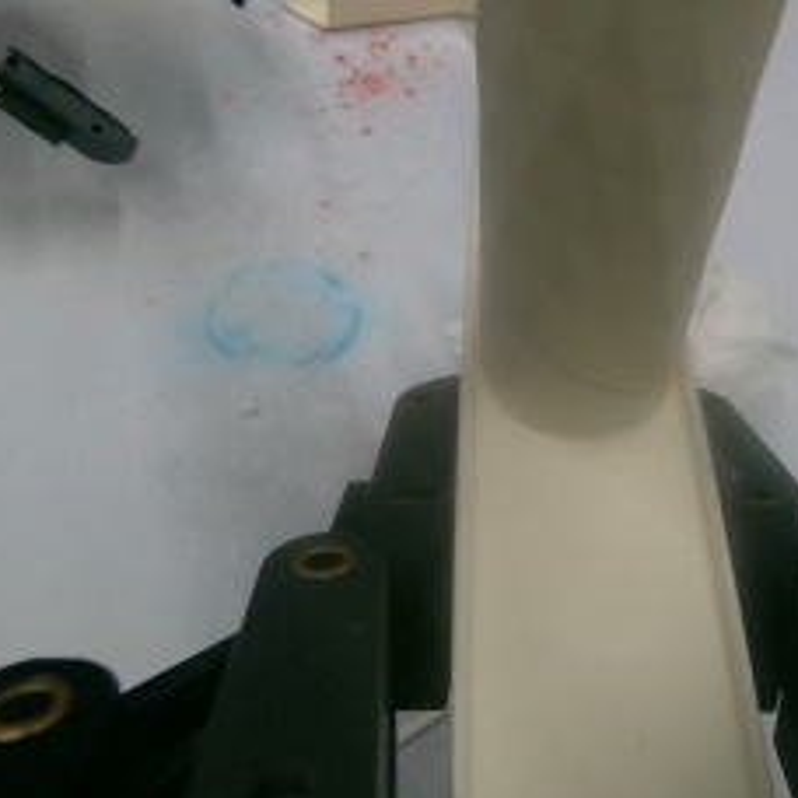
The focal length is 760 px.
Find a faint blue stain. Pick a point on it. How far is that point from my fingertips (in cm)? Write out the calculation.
Where the fingertips would meet: pixel (556, 463), depth ≈ 11.2 cm
Faint blue stain: pixel (281, 316), depth ≈ 24.2 cm
Forward = object depth − fingertip depth = 24.2 − 11.2 = 13.0 cm
Right of the fingertips ≈ -7.7 cm
Down from the fingertips ≈ -3.9 cm
Straight-line distance = √(forward² + right² + down²) = √(13.0² + (-7.7)² + (-3.9)²) = 15.6 cm
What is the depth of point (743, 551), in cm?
8.1
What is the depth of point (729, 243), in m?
0.28
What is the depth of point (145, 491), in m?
0.20
